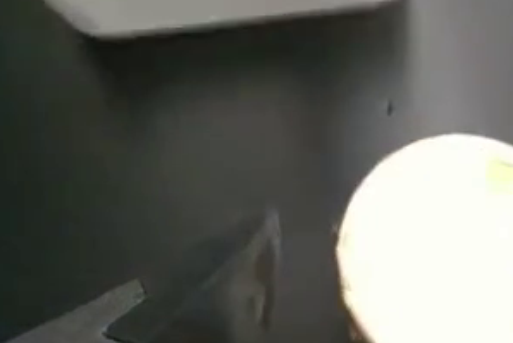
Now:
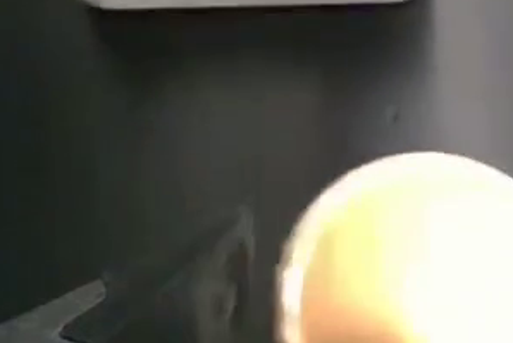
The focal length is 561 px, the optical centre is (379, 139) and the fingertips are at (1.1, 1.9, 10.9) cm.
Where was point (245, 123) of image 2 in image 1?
[245, 131]
